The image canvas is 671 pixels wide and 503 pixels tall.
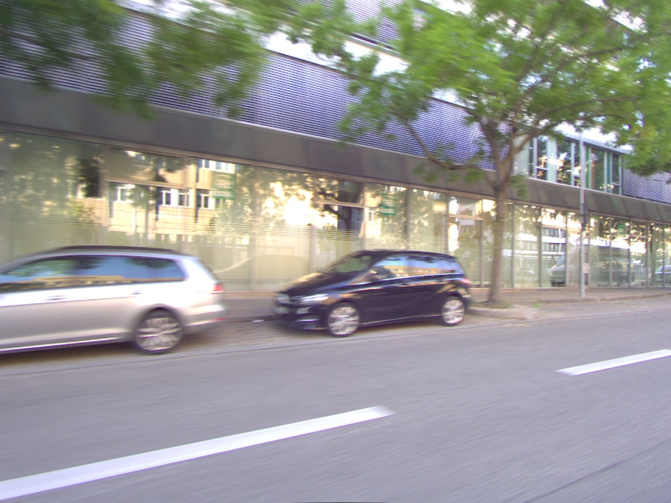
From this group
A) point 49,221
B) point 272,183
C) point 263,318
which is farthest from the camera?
point 272,183

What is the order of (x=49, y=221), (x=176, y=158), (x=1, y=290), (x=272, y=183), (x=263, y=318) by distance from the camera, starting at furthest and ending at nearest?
1. (x=272, y=183)
2. (x=176, y=158)
3. (x=49, y=221)
4. (x=263, y=318)
5. (x=1, y=290)

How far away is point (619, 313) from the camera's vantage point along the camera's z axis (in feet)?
35.5

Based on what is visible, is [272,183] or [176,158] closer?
[176,158]

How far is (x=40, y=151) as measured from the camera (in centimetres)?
966

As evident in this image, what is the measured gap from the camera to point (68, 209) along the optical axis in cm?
966

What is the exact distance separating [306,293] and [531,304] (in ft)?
21.0

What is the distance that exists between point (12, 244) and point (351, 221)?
36.3 feet

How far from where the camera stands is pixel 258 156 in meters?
11.6

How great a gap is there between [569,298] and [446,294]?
25.5ft

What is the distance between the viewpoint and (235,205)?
38.7 ft

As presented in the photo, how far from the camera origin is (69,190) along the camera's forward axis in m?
9.93

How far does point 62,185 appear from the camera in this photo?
986 cm

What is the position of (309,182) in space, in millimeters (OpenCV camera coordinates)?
(-822, -2145, 13344)

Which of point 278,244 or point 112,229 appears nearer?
point 112,229

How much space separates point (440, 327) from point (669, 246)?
78.4ft

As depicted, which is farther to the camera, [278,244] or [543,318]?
[278,244]

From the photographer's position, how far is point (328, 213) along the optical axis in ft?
62.7

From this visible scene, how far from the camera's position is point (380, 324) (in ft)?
27.8

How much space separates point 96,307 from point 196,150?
6311 millimetres

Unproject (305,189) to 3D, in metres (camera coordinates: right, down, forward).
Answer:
(-1.06, -2.08, 14.45)

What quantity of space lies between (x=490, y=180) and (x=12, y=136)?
1213cm

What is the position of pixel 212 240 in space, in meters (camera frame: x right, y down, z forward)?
(-3.34, -0.29, 11.32)
